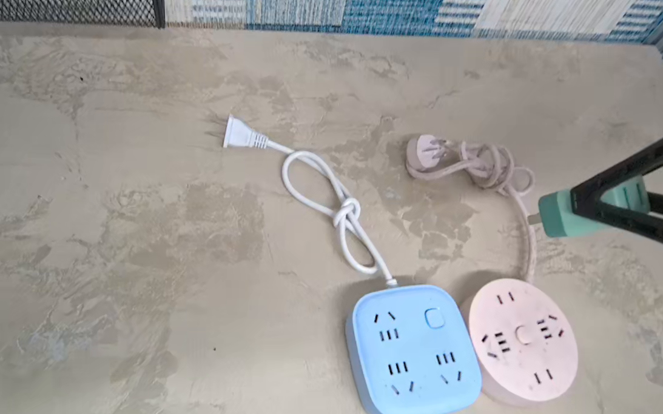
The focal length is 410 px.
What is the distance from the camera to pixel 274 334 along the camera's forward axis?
0.334 m

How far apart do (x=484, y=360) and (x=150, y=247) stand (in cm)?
29.8

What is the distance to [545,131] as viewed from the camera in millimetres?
541

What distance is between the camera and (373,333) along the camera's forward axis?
32.0 cm

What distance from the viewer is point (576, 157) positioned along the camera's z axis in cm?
52.8

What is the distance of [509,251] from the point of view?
42.9 cm

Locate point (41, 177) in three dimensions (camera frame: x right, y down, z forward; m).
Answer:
(-0.263, -0.024, 0.365)

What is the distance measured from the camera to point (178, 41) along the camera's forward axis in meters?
0.491

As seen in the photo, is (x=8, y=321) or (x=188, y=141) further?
(x=188, y=141)

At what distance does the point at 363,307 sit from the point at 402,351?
45mm

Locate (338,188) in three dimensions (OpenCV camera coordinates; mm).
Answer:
(6, -16, 410)

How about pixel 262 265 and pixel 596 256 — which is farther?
pixel 596 256

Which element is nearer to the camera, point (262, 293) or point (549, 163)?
point (262, 293)

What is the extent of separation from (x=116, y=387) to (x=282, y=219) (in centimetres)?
19.1

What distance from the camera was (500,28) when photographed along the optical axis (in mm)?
654

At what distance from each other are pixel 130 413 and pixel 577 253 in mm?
455

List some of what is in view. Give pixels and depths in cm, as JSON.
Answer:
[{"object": "green plug", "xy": [554, 217], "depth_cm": 25.8}]

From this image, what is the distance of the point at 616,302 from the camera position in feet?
1.391
